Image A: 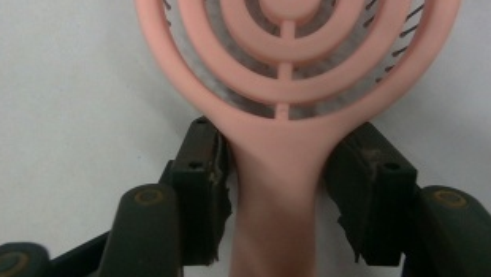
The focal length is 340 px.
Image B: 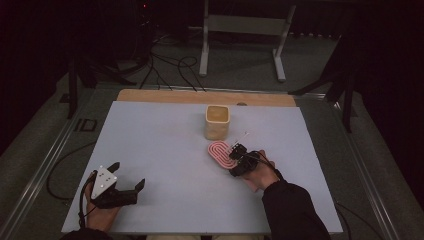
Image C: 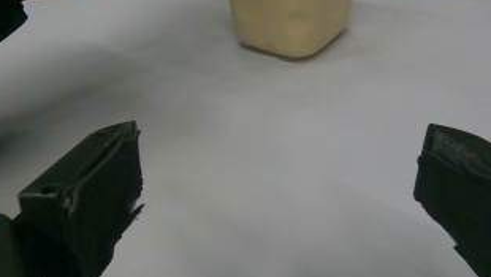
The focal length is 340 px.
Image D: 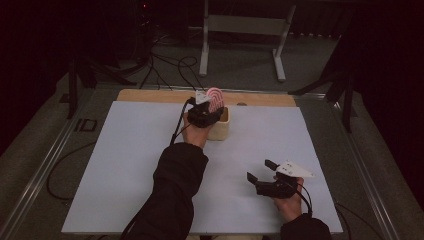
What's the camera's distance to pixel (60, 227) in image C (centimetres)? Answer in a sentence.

In camera coordinates, pixel (60, 227) in image C has a depth of 6.3 cm.

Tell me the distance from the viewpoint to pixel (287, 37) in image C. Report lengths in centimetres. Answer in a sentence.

Looking through the camera, pixel (287, 37) in image C is about 26.0 cm away.

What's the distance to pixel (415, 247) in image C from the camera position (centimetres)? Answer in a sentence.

The distance from the camera to pixel (415, 247) in image C comes out to 15.7 cm.

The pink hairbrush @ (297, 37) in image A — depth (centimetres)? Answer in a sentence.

From the lens, the pink hairbrush @ (297, 37) in image A is about 7.7 cm away.

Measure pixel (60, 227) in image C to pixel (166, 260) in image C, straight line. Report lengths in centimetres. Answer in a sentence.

The actual distance between pixel (60, 227) in image C and pixel (166, 260) in image C is close to 11.4 cm.

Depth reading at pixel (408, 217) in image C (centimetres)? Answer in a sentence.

Along the camera's viewing axis, pixel (408, 217) in image C is 16.7 cm out.

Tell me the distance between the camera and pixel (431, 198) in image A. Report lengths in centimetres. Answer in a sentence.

The distance from the camera to pixel (431, 198) in image A is 6.7 cm.

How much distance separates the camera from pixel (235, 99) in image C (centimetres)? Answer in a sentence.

The range from the camera to pixel (235, 99) in image C is 25.3 cm.

